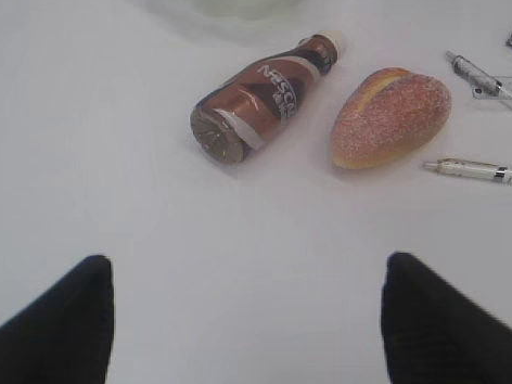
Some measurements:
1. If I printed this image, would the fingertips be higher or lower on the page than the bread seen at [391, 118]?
lower
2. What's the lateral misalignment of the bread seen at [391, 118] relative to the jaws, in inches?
right: 4.3 inches
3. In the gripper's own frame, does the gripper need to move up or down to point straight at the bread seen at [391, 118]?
down
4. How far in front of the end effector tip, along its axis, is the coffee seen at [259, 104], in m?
0.293 metres
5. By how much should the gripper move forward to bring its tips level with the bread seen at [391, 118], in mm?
277 millimetres
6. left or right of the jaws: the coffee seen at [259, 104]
right
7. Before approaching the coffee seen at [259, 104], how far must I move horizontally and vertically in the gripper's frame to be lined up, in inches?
right: 0.5 inches and down: 1.6 inches
